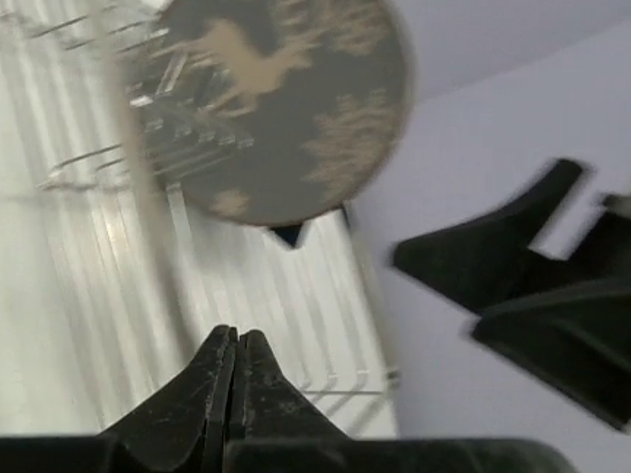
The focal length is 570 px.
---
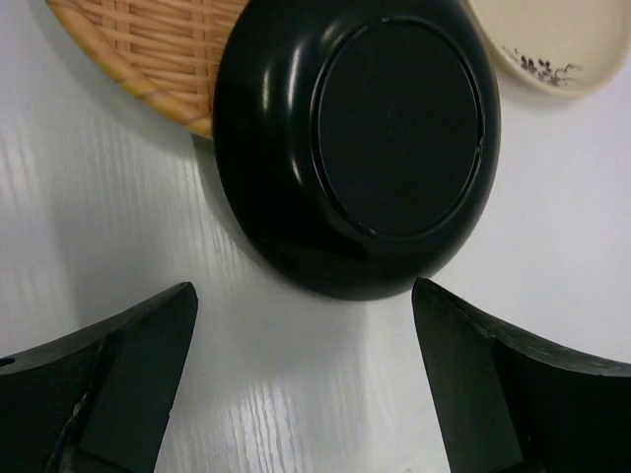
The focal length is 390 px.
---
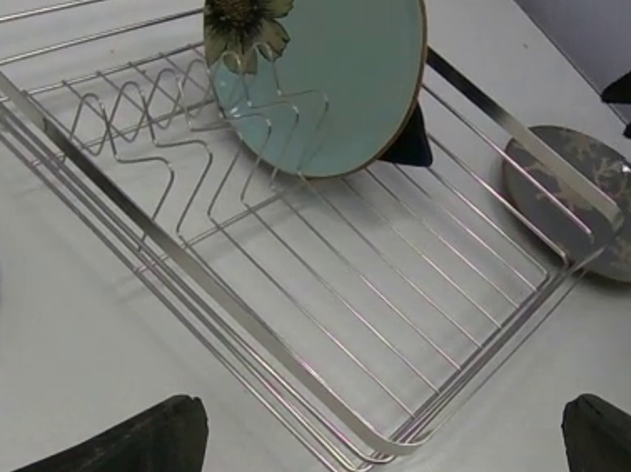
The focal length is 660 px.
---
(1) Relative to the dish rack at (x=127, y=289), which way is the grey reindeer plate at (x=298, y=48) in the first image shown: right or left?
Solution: right
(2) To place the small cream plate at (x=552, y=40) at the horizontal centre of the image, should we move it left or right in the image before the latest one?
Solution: left
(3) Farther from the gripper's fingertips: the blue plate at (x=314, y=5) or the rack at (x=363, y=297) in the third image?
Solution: the blue plate
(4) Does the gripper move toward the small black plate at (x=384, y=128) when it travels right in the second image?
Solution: yes
